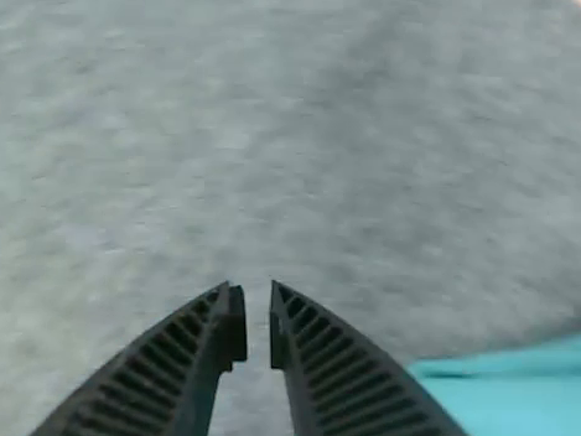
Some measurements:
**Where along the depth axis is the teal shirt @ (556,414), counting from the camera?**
Approximately 25.5 centimeters

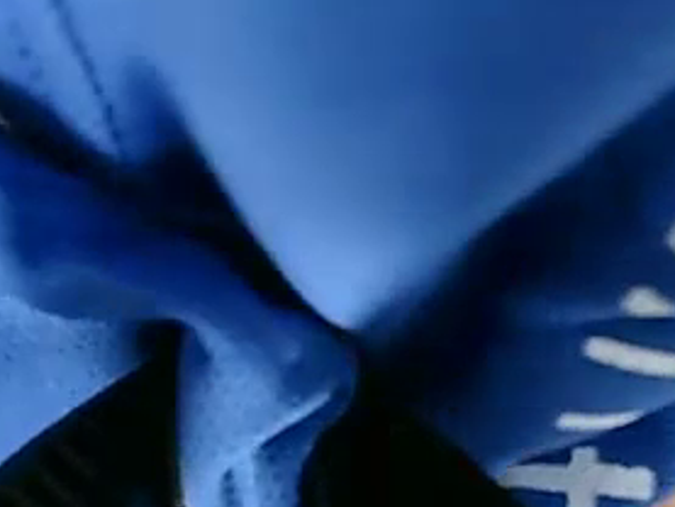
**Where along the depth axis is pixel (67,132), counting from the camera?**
Approximately 11.1 centimeters

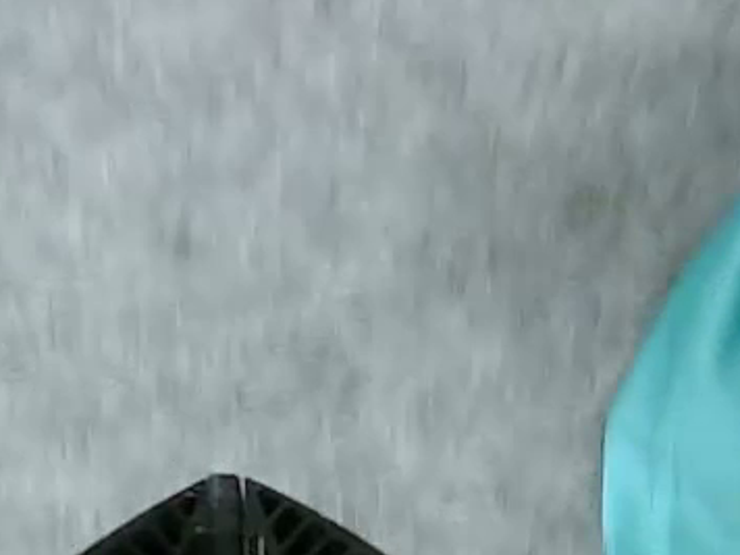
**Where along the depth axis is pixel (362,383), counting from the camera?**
Approximately 23.1 centimeters

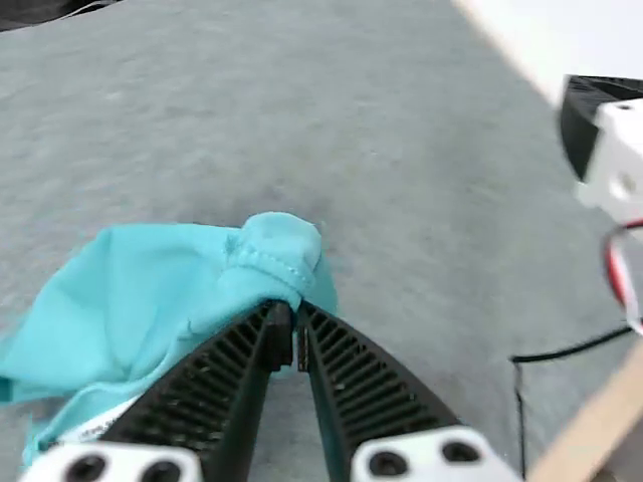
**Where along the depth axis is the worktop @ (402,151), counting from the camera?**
Approximately 51.5 centimeters

